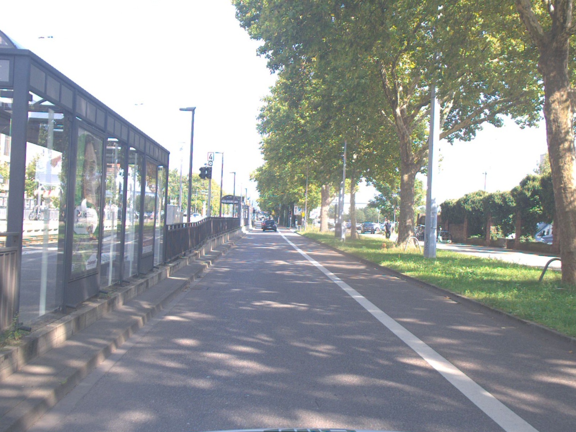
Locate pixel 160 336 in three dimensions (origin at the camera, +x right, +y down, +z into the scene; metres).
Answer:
(-1.57, 1.41, 7.14)

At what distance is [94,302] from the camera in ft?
24.5

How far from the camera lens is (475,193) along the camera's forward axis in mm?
44673

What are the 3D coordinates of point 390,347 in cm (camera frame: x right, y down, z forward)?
(118, 146, 677)

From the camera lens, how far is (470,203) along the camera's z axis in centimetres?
4439

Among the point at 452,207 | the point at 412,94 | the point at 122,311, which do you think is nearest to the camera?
the point at 122,311

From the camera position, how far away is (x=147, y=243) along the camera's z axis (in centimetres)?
1137

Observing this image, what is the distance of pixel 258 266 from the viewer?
17.9m

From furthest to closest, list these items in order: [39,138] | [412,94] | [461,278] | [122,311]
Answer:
[412,94], [461,278], [39,138], [122,311]

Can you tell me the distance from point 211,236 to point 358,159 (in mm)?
24105

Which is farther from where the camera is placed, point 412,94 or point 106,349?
point 412,94

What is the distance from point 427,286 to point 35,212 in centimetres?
3769

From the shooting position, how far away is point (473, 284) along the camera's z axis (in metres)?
12.6

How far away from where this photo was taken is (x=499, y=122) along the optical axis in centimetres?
3456

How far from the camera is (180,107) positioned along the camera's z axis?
63.8 ft

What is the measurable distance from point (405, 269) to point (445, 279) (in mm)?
3129

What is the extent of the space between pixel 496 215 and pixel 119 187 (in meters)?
36.0

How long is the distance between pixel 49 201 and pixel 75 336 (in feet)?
4.79

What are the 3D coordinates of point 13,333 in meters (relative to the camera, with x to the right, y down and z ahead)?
(-2.47, 1.01, 5.18)

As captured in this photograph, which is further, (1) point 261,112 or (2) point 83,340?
(1) point 261,112

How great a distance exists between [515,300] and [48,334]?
7631 millimetres

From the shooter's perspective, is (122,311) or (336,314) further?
(336,314)

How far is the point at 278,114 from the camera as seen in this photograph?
139 ft
